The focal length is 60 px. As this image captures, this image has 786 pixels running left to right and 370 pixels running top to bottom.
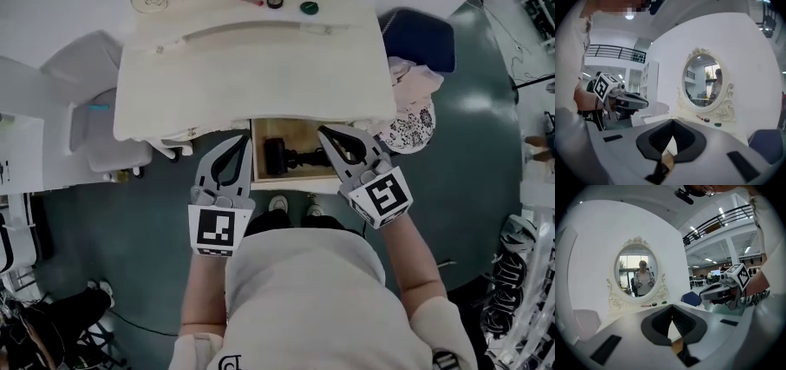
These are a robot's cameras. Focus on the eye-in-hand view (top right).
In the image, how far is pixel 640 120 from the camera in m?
1.133

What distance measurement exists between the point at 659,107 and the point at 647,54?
3285 millimetres

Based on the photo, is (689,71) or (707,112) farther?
(689,71)

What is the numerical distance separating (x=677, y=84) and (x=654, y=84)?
72.6 cm

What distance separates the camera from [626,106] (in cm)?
14.8

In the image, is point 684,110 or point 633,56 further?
point 633,56

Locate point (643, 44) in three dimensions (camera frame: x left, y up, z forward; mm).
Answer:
(2008, 3480, 3274)

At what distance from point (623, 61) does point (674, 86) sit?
11.186 feet

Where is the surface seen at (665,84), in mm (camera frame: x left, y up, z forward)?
(88, 149, 1091)

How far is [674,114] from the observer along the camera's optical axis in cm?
67.6

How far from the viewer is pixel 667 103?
3.413ft

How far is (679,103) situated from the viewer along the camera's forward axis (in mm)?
746

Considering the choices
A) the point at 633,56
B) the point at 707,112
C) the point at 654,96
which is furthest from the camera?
the point at 633,56

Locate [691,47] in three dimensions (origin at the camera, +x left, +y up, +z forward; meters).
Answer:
(-0.271, 0.573, 0.603)

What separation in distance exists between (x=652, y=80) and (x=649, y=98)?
1.365 ft

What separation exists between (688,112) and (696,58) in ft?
2.098

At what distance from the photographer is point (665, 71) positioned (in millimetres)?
1141

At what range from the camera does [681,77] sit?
2.353ft

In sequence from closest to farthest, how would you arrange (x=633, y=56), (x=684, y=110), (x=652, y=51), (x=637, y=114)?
(x=684, y=110) → (x=637, y=114) → (x=652, y=51) → (x=633, y=56)

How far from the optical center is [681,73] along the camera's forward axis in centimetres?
72.0

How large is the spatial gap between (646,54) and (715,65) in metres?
4.051

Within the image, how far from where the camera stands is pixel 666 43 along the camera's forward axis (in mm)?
1173

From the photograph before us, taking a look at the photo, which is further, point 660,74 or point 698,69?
point 660,74
